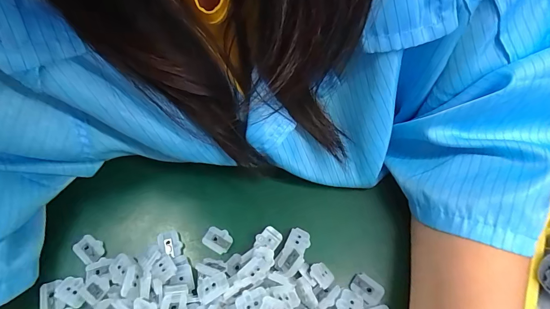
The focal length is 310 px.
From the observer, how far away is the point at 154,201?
10.46 inches

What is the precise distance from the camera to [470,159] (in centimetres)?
20.9

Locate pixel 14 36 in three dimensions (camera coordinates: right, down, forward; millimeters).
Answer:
(-110, -50, 131)

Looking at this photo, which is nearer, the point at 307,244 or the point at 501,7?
the point at 501,7

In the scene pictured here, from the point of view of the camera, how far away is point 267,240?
0.800 ft

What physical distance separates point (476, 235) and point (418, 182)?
0.049m

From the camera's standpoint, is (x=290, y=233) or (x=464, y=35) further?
(x=290, y=233)

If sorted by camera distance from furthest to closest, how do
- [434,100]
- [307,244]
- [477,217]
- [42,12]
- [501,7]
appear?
[307,244]
[434,100]
[477,217]
[501,7]
[42,12]

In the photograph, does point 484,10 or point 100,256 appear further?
point 100,256

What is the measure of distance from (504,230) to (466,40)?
11.1cm

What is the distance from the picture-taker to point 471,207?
0.190 metres

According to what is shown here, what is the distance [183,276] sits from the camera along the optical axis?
0.227m

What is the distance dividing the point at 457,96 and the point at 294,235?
149 millimetres

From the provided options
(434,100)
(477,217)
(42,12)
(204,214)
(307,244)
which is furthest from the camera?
(204,214)

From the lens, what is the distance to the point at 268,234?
0.806ft

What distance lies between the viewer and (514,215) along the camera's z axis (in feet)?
0.585

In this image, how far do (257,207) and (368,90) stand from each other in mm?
129

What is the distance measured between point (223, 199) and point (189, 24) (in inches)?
5.58

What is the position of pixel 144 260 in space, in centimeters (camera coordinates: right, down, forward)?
(-9.7, 7.9, 23.0)

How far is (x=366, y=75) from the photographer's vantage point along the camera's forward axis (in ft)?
0.613

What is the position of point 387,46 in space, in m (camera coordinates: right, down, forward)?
(0.060, -0.057, 0.165)

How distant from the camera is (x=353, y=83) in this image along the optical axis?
198 mm

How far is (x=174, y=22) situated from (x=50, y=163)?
142 millimetres
